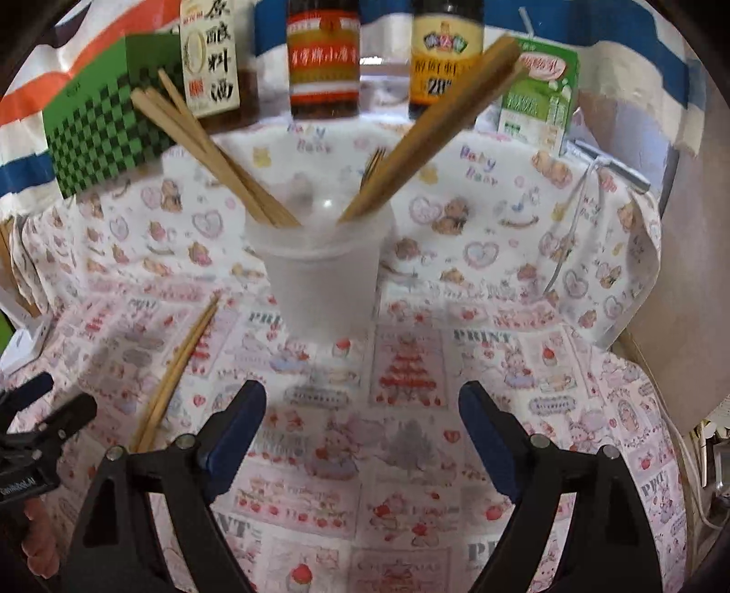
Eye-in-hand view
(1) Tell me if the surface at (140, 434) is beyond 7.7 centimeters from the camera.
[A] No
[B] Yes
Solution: B
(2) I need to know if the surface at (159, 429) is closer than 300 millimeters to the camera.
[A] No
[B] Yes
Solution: B
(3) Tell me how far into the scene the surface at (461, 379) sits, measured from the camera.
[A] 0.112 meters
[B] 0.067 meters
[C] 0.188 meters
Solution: C
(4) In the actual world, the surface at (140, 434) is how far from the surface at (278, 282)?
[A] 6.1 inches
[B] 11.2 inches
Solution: A
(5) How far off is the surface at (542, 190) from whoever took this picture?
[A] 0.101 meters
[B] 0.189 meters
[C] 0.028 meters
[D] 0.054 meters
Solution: B
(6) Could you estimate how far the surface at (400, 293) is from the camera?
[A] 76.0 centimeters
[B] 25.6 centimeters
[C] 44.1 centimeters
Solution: B
